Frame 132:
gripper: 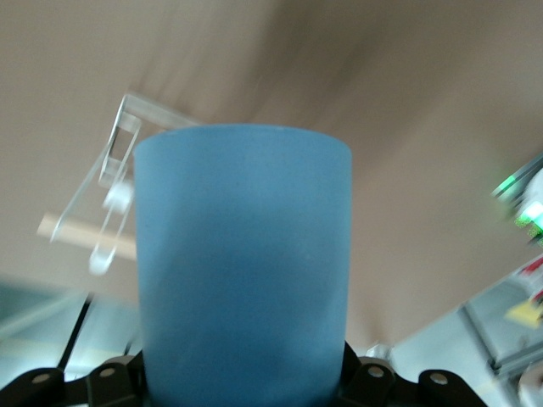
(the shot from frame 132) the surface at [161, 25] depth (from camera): 13.8 inches
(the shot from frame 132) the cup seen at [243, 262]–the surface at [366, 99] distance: 15.4 inches
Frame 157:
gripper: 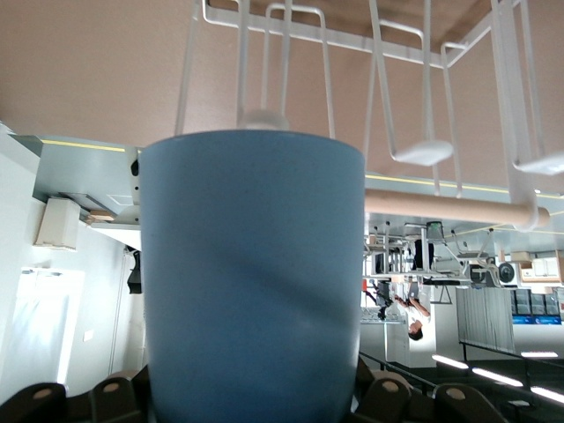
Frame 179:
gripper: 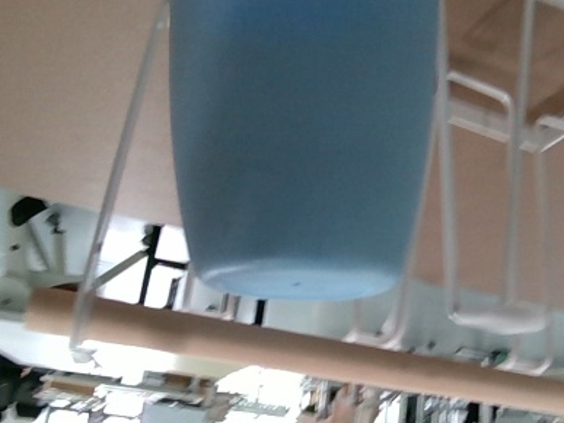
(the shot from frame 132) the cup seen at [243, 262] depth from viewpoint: 3.5 inches
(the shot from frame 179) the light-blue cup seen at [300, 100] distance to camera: 5.3 inches
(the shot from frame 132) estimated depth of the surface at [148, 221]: 3.9 inches
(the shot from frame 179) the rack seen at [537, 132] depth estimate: 13.1 inches
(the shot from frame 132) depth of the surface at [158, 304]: 3.9 inches
